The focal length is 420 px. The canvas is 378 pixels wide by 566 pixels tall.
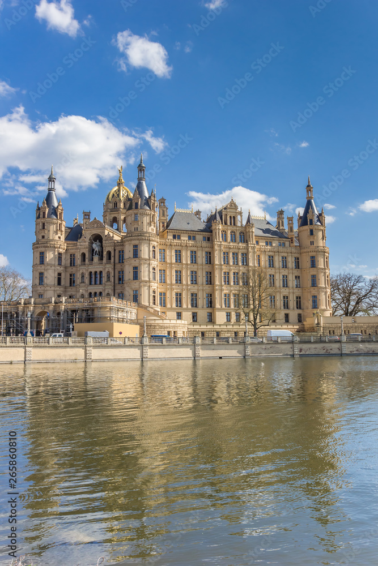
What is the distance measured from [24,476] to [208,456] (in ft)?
14.9

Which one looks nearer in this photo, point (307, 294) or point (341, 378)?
point (341, 378)

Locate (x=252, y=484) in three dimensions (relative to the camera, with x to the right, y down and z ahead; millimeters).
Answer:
(1377, 4384, 9211)

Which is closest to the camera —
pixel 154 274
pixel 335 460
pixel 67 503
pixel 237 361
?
pixel 67 503

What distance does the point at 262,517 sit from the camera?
25.3 feet

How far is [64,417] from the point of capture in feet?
52.5

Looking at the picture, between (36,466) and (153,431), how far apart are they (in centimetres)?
416

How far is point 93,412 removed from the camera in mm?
16859

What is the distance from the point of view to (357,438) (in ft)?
42.1

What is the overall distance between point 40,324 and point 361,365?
44195mm

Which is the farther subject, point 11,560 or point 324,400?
point 324,400

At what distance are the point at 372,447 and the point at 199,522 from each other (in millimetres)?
6524

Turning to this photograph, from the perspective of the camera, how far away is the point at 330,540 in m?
6.92

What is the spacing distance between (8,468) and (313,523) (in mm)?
7067

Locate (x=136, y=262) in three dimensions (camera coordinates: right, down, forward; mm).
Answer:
(-8160, -3237, 66438)

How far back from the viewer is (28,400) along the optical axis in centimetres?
1981

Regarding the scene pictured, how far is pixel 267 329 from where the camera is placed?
72000 mm

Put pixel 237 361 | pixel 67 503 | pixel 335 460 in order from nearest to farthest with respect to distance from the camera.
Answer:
pixel 67 503
pixel 335 460
pixel 237 361

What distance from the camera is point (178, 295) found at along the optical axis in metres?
72.2

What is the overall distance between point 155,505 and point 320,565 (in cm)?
331

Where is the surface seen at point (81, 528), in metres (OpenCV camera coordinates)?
(-1.86, 4.24, 7.33)

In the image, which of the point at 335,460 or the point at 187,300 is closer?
the point at 335,460

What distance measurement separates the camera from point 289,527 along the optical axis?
290 inches
